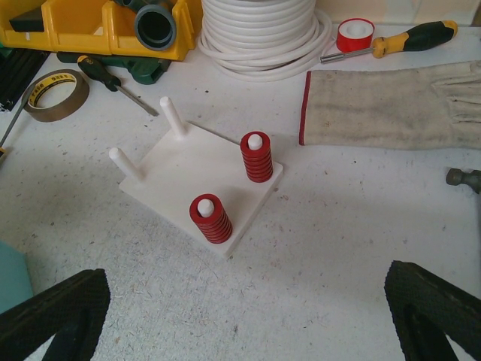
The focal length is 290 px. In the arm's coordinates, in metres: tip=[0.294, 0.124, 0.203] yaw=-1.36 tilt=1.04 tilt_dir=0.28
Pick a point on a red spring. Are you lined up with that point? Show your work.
Red spring: at (216, 226)
Going straight down, the gripper lands at: (267, 334)
Gap right in the picture ≈ -0.040 m
Gap up in the picture ≈ 0.082 m
Picture right, in the arm's axes = (cos(yaw), sin(yaw)) = (cos(-1.36), sin(-1.36)) = (0.209, -0.978)
Picture up, in the arm's axes = (-sin(yaw), cos(yaw)) = (0.978, 0.209)
Move = gap right · picture right + gap up · picture up = -0.040 · (0.209, -0.978) + 0.082 · (0.978, 0.209) = (0.072, 0.056) m
Goal = tip + move = (0.294, 0.124) + (0.072, 0.056) = (0.366, 0.180) m
Distance to move = √(0.072² + 0.056²) = 0.091 m
Lined up (within 0.02 m)? 0.091 ≥ 0.02, so no
